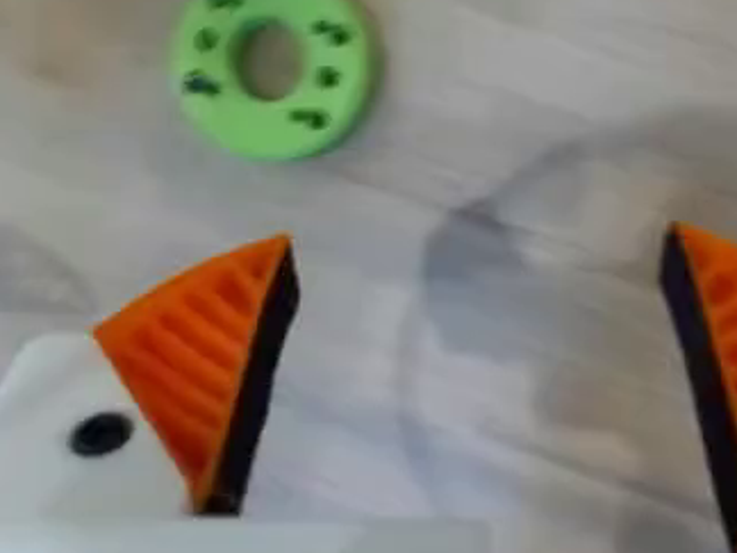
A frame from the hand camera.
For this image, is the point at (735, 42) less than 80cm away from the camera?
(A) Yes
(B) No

A

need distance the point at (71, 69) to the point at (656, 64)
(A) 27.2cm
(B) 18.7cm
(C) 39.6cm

A

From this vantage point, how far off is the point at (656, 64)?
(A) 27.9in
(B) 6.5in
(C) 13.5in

C

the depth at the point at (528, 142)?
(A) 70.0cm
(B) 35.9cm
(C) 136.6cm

B

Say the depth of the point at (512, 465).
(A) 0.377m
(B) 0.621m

A

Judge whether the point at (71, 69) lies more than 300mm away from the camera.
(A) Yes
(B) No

A

